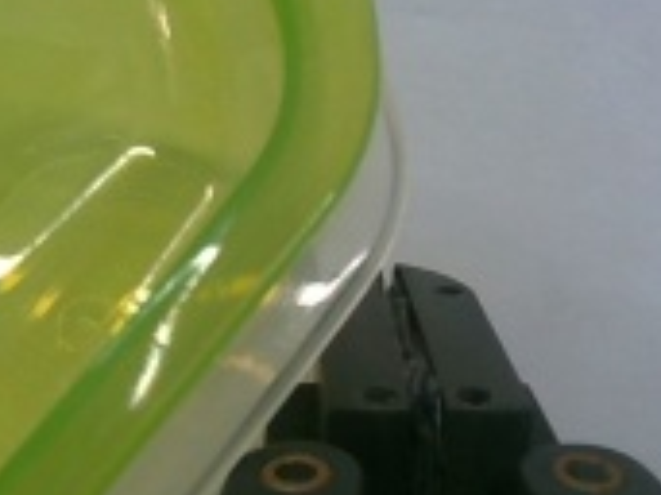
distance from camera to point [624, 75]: 14.1 centimeters
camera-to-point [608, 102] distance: 13.9 centimeters
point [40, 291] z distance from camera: 13.6 centimeters
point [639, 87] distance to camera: 13.9 centimeters
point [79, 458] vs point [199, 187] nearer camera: point [79, 458]
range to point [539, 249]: 13.3 centimeters
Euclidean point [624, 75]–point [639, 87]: 0.3 centimeters
